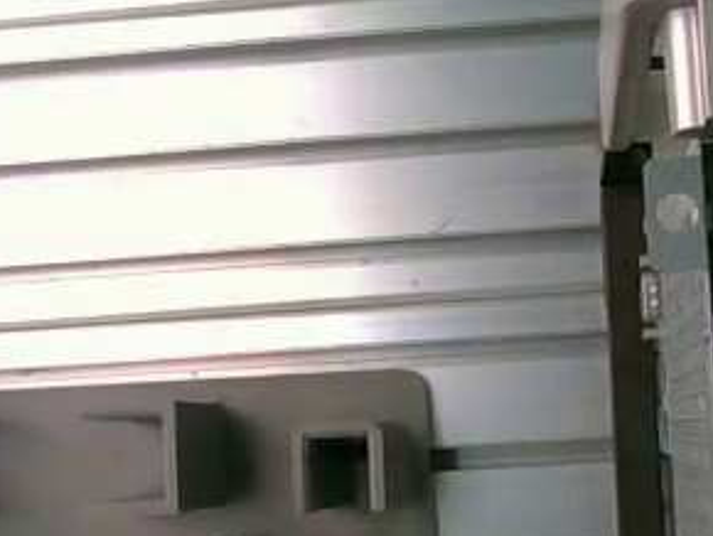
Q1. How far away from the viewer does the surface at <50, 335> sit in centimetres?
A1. 39.9 cm

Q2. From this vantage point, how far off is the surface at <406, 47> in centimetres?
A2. 38.7 cm

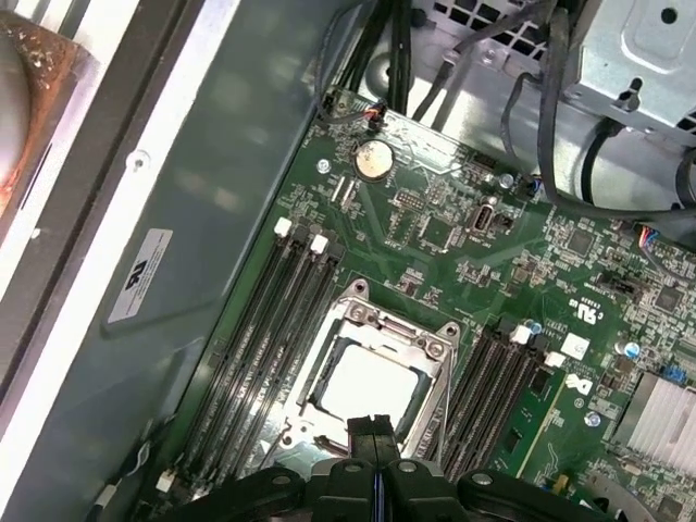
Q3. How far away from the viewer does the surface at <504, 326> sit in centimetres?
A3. 22.0 cm

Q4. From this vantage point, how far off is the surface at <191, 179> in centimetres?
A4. 13.3 cm

